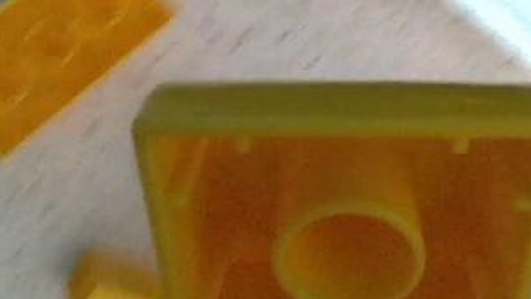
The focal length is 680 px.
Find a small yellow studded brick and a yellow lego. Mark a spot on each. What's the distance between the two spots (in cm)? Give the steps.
Small yellow studded brick: pixel (114, 291), depth ~ 19.1 cm
Yellow lego: pixel (55, 37), depth ~ 18.2 cm
Difference in the image plane ~ 7.2 cm
Depth difference = 19.1 - 18.2 = 0.9 cm
Distance = sqrt(difference in the image plane**2 + depth difference**2) = sqrt(7.2**2 + 0.9**2) = 7.3 cm
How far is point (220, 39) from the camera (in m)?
0.221
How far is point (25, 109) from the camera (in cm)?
18.2
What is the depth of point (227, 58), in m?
0.223
